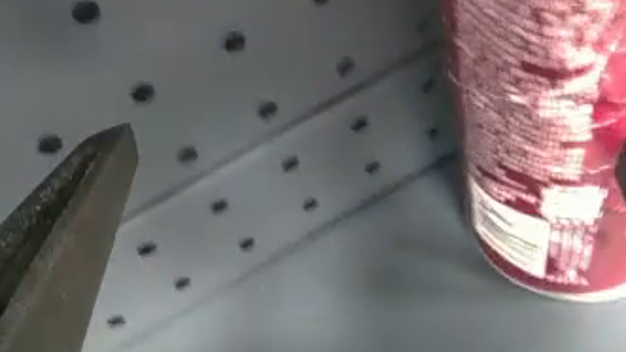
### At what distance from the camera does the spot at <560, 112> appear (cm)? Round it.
13

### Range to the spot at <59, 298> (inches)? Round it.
4

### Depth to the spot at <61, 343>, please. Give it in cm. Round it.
9

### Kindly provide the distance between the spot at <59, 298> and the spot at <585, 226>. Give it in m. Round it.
0.12

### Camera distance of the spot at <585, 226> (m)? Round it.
0.15

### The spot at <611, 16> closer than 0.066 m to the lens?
no

